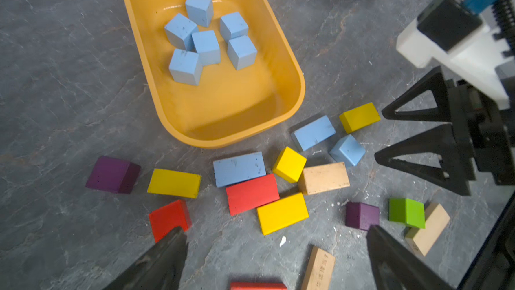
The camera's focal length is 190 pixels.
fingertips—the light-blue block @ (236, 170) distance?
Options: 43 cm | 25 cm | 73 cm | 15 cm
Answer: 15 cm
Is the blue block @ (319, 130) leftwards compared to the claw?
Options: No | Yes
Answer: No
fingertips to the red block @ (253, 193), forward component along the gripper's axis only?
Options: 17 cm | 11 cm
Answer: 11 cm
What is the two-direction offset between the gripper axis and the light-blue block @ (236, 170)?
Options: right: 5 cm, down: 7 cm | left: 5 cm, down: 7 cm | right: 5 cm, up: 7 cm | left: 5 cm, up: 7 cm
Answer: left: 5 cm, down: 7 cm
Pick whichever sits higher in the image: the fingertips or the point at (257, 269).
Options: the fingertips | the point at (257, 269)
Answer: the fingertips
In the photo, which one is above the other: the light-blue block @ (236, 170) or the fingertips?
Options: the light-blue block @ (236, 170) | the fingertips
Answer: the light-blue block @ (236, 170)
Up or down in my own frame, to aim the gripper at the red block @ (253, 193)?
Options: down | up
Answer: down
